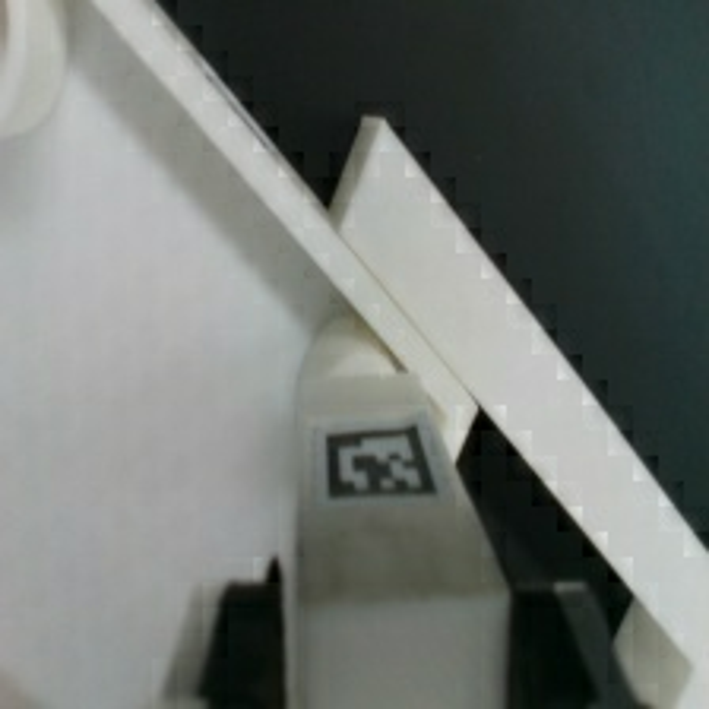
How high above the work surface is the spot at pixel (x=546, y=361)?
30 mm.

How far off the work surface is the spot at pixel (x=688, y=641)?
30 mm.

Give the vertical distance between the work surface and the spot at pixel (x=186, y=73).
29 mm.

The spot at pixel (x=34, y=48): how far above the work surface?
24 mm.

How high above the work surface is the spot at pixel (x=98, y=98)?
0 mm.

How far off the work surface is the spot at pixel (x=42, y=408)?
0 mm.

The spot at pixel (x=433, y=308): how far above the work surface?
29 mm.

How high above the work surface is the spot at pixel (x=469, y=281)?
30 mm.

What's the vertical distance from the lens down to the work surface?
157 mm.

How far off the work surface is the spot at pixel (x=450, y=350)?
29 mm.

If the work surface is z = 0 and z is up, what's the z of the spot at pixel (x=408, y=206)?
29 mm.

